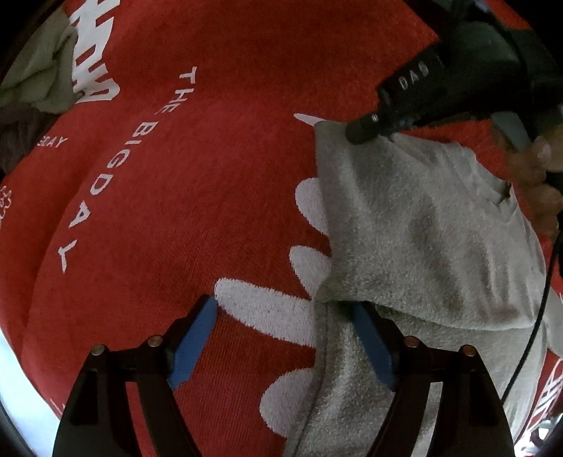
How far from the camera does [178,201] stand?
0.15 meters

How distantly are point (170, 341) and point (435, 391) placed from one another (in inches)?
6.12

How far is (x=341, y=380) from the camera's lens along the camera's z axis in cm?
9.3

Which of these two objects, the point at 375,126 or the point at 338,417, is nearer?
the point at 338,417

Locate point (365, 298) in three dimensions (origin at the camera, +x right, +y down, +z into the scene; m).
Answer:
(0.042, 0.032, 0.104)

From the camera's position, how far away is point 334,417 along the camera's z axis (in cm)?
8.4

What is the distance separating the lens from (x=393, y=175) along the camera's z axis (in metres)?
0.15

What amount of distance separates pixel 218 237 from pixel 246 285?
0.04 metres

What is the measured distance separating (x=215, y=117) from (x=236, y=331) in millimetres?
200

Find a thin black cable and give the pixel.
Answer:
(540, 309)

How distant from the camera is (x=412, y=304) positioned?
0.10m

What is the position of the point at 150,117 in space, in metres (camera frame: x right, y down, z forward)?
(-0.163, -0.148, 0.198)

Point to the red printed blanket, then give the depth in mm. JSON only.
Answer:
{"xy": [210, 175], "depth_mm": 160}

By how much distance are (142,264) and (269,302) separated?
0.09 m

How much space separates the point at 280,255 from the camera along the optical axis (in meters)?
0.13

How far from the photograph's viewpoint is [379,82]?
165 millimetres

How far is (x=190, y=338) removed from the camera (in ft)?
0.27

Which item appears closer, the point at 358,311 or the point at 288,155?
the point at 358,311

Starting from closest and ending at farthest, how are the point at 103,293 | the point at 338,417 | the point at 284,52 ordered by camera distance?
1. the point at 338,417
2. the point at 103,293
3. the point at 284,52
